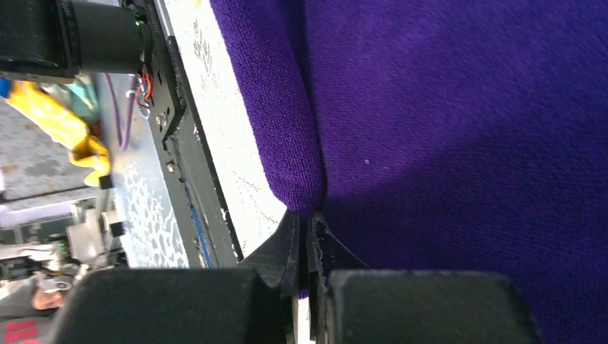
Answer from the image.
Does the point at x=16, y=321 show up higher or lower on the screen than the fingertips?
Lower
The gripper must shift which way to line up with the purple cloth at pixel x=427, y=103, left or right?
Right
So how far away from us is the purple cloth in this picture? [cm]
10.4 cm
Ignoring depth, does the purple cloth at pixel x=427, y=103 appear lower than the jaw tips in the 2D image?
No
